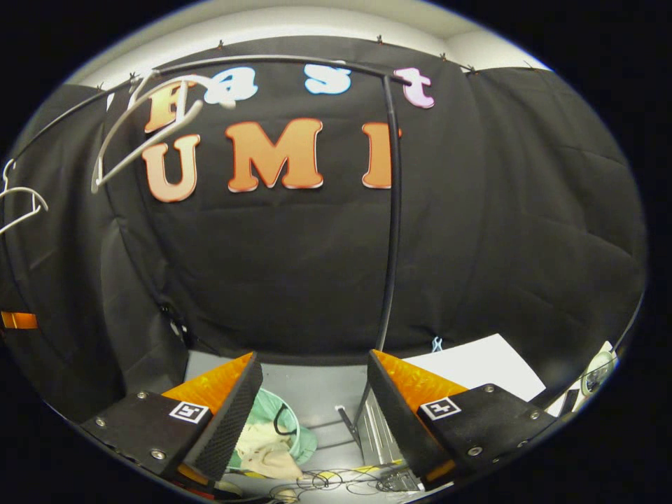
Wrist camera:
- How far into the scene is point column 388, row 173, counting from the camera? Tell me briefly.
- Point column 388, row 173 appears at a camera distance of 83.8 cm.
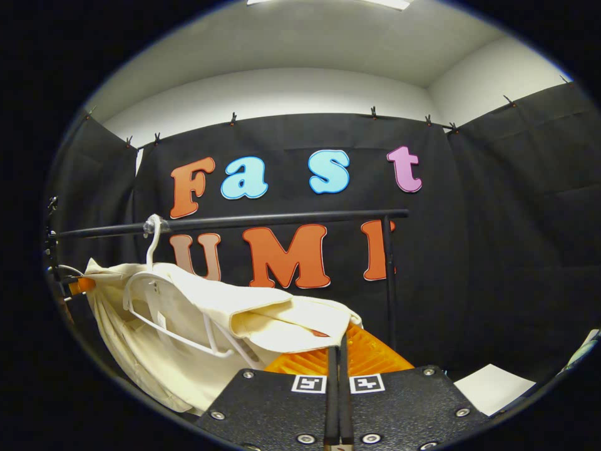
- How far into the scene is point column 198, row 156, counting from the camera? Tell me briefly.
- Point column 198, row 156 appears at a camera distance of 94.7 cm.
